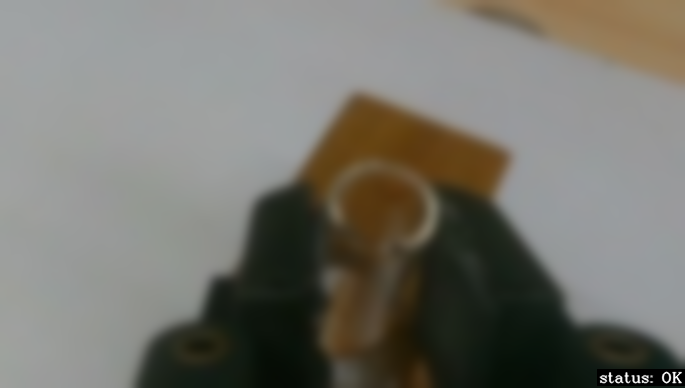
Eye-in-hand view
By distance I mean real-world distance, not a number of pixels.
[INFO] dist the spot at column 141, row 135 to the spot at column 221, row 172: 3.5 cm
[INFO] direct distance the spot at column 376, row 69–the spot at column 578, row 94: 7.9 cm
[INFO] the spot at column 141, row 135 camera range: 24.1 cm
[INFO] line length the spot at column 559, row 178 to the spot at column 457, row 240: 17.1 cm
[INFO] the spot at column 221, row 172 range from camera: 23.3 cm
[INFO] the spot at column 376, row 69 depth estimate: 27.0 cm
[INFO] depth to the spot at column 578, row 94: 27.0 cm
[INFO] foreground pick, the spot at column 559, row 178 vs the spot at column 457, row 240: the spot at column 457, row 240
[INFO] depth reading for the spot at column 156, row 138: 24.1 cm
